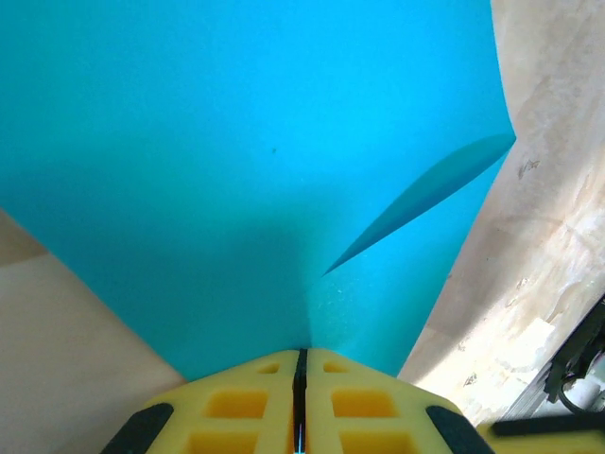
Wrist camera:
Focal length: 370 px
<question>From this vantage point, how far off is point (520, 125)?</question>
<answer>0.117m</answer>
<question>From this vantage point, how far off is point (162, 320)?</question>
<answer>0.064m</answer>
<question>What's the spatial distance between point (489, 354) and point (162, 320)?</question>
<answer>0.181m</answer>
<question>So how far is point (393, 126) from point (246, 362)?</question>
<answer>0.060m</answer>
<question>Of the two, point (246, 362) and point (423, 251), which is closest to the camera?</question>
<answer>point (246, 362)</answer>
